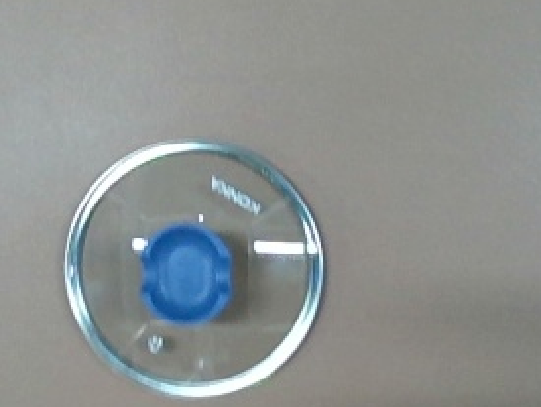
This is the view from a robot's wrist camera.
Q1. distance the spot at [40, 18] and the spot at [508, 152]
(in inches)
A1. 12.6 inches

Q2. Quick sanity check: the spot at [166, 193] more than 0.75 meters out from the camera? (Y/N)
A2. N

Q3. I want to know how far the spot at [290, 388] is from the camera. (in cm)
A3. 51.2 centimeters

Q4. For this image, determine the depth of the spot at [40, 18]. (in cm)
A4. 51.5 centimeters

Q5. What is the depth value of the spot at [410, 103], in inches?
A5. 20.2 inches

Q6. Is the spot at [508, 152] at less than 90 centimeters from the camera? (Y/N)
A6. Y

